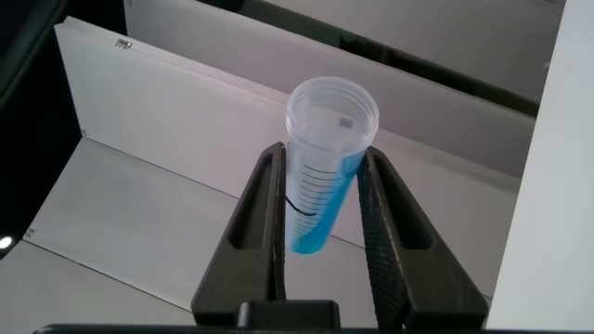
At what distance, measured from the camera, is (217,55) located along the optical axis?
1.08 metres

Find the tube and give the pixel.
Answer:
(320, 195)

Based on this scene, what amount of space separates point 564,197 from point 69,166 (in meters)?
1.36

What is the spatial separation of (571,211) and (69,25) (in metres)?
1.18

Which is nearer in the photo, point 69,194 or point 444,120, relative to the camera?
point 444,120

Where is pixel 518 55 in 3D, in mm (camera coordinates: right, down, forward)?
(995, -486, 1302)

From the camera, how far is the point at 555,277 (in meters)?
0.25

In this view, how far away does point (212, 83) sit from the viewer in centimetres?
84.1

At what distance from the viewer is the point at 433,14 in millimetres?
1320

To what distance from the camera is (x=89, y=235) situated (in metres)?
1.04

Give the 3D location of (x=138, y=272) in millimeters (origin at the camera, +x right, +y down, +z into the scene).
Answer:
(-517, 360, 1008)

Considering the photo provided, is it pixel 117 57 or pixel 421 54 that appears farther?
pixel 421 54

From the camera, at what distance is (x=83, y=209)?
3.487 feet

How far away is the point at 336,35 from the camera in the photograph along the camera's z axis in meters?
1.37

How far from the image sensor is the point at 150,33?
1.10 m

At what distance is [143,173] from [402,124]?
940 millimetres

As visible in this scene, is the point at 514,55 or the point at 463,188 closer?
the point at 463,188

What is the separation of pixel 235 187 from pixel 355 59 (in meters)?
0.59
